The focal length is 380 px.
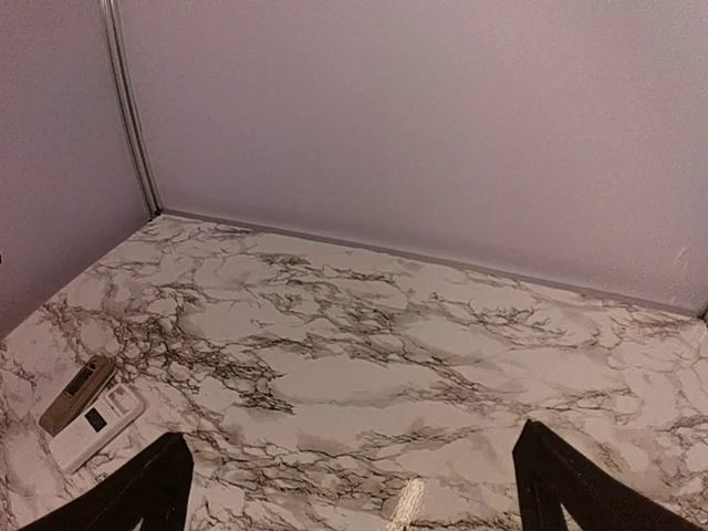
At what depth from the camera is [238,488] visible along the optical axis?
1.032 ft

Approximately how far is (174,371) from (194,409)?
72 mm

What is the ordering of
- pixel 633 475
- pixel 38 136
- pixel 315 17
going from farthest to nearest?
1. pixel 38 136
2. pixel 315 17
3. pixel 633 475

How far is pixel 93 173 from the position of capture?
0.707m

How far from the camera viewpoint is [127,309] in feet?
1.781

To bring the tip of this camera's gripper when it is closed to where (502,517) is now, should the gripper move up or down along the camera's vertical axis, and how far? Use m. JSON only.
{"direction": "down", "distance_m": 0.178}

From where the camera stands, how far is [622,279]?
1.635ft

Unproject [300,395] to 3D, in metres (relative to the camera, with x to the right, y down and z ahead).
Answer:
(-0.050, 0.148, 0.408)

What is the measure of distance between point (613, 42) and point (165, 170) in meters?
0.897

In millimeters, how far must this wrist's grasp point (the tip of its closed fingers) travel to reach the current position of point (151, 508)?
55

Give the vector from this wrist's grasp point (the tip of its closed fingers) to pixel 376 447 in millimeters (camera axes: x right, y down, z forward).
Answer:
(29, 132, 255)

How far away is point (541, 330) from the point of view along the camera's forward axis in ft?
1.509

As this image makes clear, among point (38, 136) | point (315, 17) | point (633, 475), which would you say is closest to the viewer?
point (633, 475)

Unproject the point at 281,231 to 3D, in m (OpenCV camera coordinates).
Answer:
(-0.120, -0.058, 0.712)

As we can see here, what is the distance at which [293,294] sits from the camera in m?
0.556

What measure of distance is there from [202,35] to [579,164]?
66.5cm

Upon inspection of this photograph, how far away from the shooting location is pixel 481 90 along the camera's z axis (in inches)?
18.18

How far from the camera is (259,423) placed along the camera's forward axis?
14.92 inches

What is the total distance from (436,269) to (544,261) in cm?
17.7

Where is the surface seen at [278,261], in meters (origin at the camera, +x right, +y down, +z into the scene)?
(-0.111, -0.002, 0.627)

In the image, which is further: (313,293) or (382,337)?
(313,293)

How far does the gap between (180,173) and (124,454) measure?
63.0 cm

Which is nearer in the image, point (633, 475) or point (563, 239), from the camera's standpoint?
point (633, 475)

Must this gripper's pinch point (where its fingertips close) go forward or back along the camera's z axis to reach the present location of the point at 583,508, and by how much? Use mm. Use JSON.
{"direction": "back", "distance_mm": 35}

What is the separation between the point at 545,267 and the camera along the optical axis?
21.65 inches

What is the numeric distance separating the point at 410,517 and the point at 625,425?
26.2 centimetres

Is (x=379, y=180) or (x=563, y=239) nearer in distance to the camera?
(x=563, y=239)
